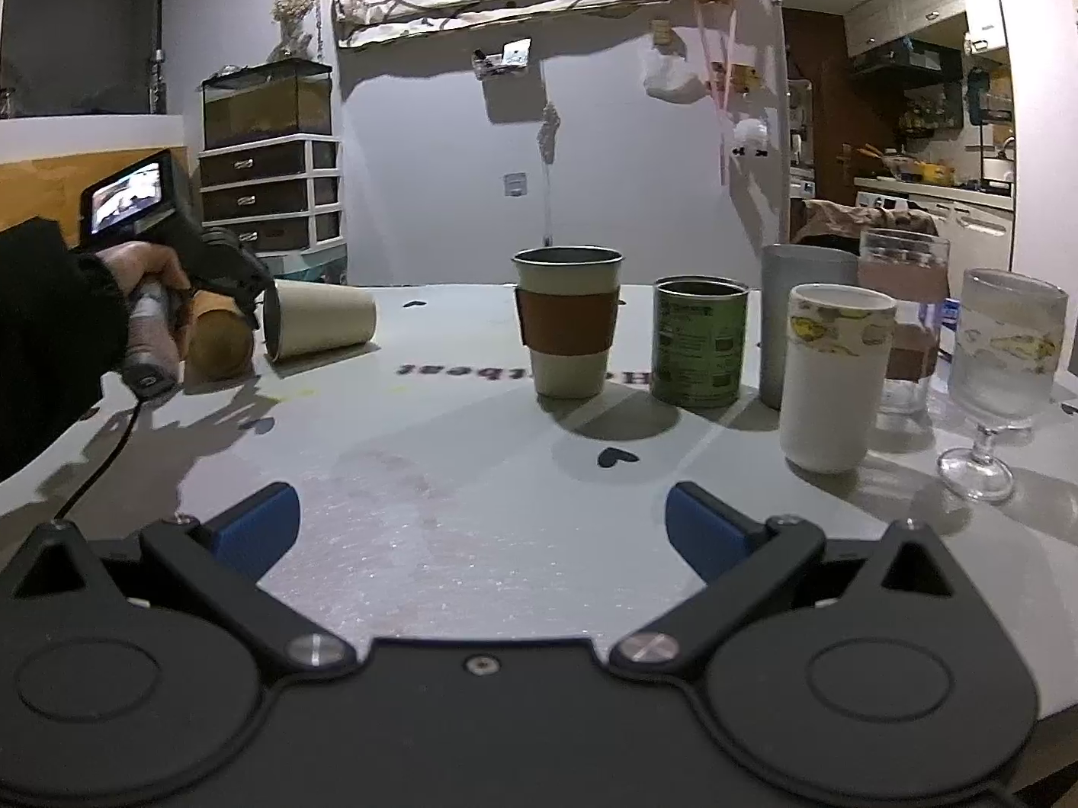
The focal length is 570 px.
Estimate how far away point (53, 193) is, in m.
1.04
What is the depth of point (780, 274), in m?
0.34
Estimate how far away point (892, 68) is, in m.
2.16
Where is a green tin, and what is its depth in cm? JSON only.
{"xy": [697, 314], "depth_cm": 36.7}
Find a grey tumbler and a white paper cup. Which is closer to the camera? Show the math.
Grey tumbler: at (790, 266), depth: about 33.3 cm
White paper cup: at (566, 286), depth: about 38.0 cm
Depths: 33.3 < 38.0
Answer: grey tumbler
